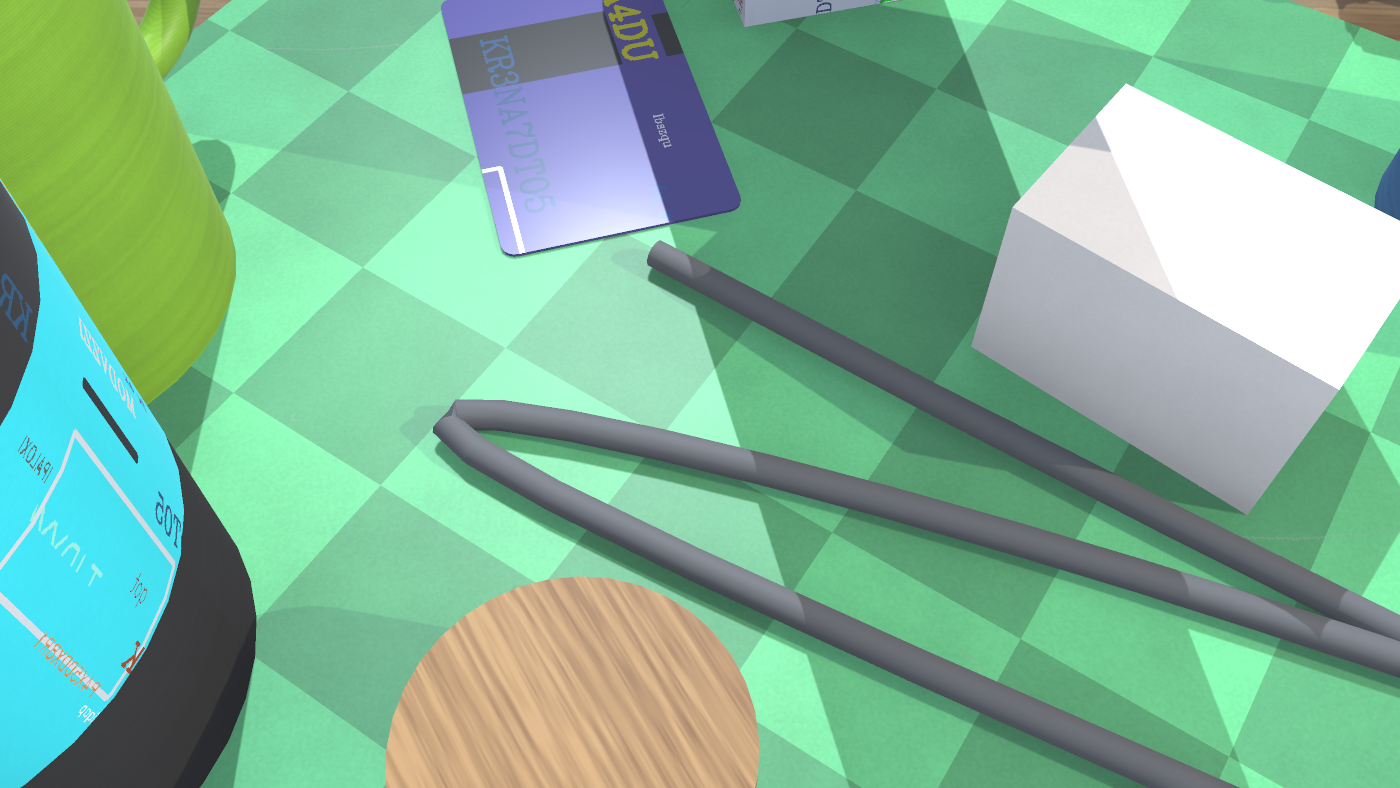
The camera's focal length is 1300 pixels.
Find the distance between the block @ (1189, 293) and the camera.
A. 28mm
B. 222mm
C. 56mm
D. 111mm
B. 222mm
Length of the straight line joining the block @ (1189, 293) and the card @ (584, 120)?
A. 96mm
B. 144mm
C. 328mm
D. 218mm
B. 144mm
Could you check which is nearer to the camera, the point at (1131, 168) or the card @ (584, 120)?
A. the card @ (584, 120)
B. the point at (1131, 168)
B. the point at (1131, 168)
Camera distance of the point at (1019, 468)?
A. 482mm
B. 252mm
B. 252mm
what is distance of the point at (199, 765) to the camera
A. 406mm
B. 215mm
B. 215mm
